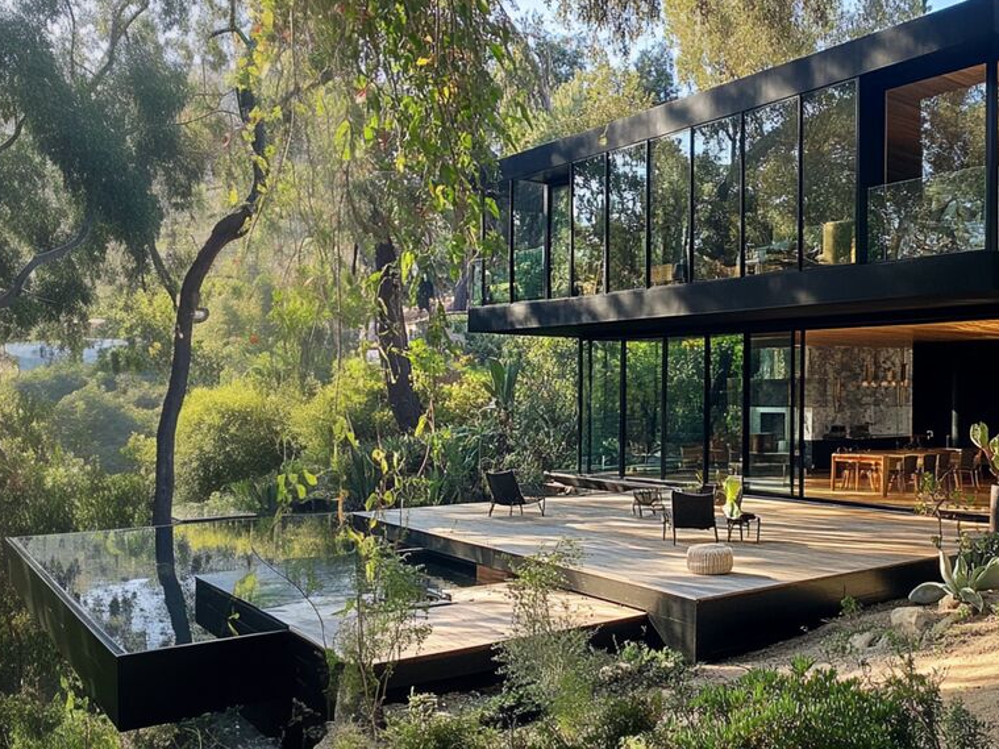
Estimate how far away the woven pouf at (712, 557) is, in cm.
935.9
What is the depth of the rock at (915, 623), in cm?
803.1
